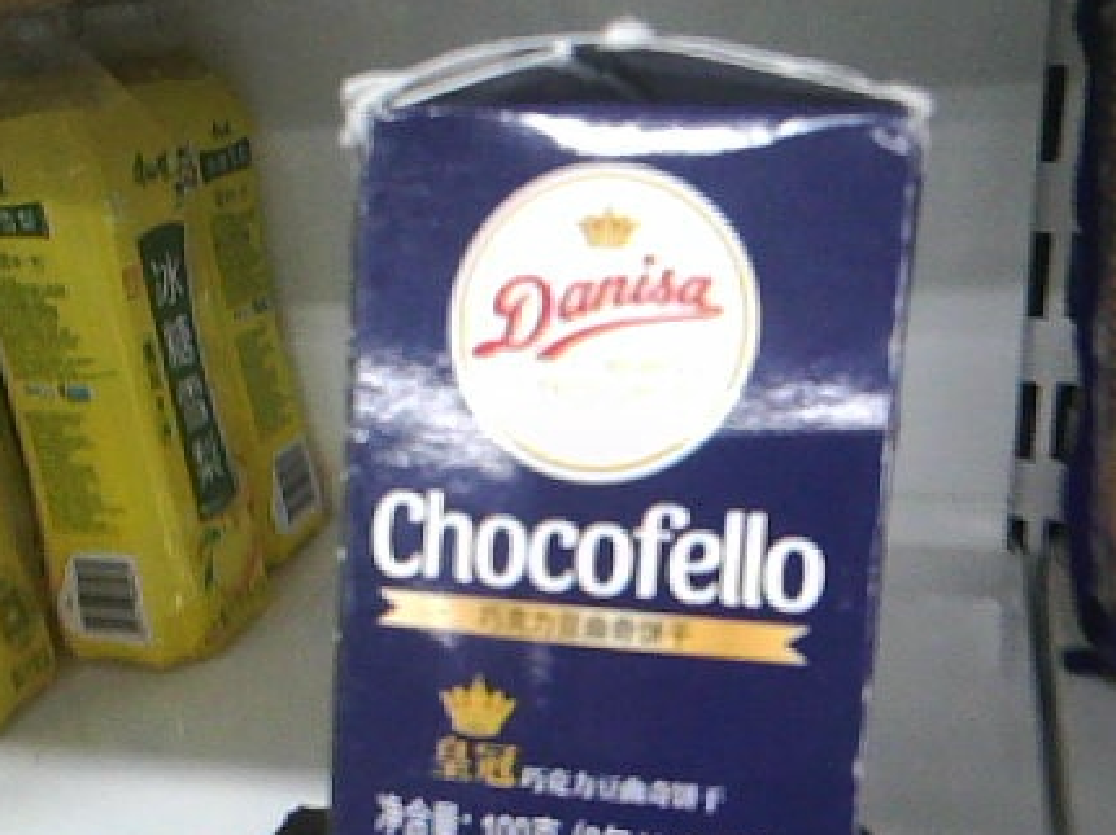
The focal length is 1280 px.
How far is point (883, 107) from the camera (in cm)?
8.7
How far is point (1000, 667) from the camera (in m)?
0.379
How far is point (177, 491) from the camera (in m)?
0.397
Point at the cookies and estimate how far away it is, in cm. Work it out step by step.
Location: (598, 670)
Edge pixels: (337, 628), (872, 642)
Apparent size = √((872 − 337)² + (642 − 628)²) = 535 px
Actual size ≈ 4.0 cm
Distance from the camera = focal length × actual size ÷ apparent size = 1280 × 4.0 ÷ 535 = 9.6 cm
